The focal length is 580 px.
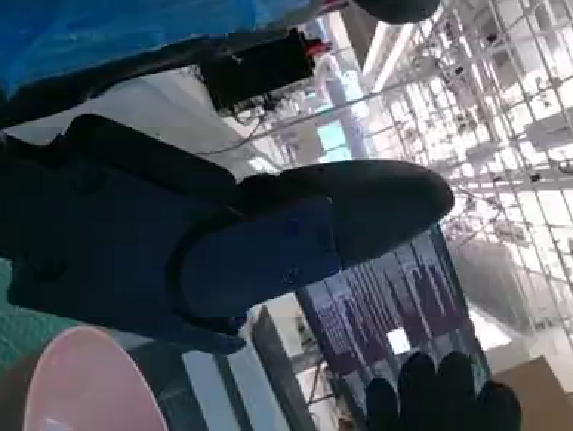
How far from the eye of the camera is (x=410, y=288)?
4.111ft

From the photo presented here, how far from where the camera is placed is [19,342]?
1.597 feet

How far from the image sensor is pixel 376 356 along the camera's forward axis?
4.279ft

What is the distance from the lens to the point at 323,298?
129.7 cm

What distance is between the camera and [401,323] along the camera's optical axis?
4.185 ft

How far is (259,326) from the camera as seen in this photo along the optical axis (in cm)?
127.6

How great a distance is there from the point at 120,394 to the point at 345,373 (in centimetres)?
95.2

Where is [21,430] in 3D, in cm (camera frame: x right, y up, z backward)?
(-12.5, -10.1, -28.8)

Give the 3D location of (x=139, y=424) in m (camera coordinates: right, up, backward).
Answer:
(-0.108, -0.155, -0.448)

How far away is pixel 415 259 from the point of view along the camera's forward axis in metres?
1.237

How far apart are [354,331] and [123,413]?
0.903 m

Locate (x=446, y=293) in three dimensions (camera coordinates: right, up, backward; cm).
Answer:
(34.5, -16.8, -124.1)

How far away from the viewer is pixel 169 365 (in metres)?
1.217

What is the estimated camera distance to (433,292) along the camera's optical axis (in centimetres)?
124.6
